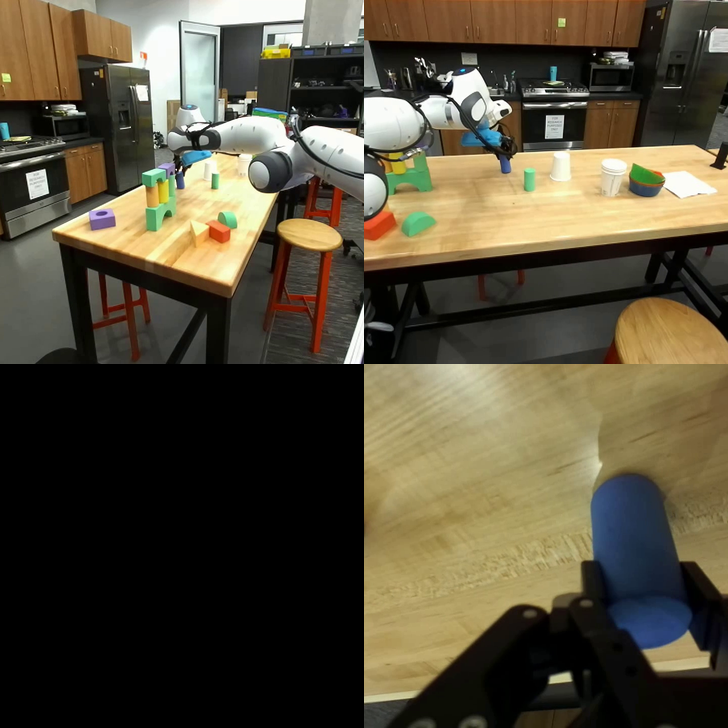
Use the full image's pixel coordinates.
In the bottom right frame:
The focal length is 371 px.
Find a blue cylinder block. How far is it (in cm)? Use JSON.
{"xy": [636, 536], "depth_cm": 15.7}
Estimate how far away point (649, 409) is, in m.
0.164
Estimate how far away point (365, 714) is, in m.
3.339
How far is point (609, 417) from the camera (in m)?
0.170
